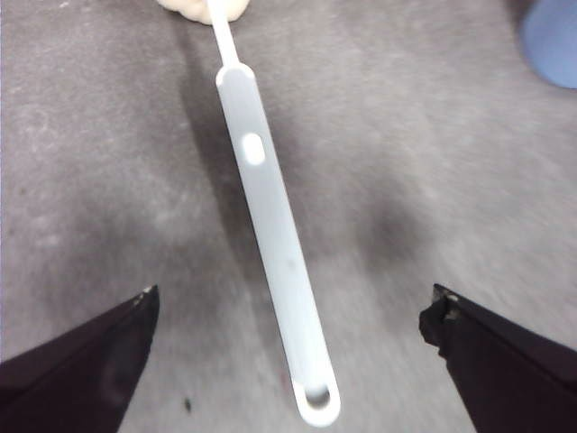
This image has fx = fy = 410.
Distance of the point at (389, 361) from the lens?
Roughly 192 millimeters.

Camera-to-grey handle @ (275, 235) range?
Roughly 186 millimeters.

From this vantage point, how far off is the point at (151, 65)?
Roughly 214 millimeters.

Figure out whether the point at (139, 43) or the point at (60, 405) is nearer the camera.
The point at (60, 405).

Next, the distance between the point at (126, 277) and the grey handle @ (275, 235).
Roughly 70 millimeters.

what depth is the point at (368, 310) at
Roughly 196 millimeters.

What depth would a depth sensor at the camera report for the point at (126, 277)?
Roughly 188 millimeters.

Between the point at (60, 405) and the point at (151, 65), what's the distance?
Roughly 176 millimeters.

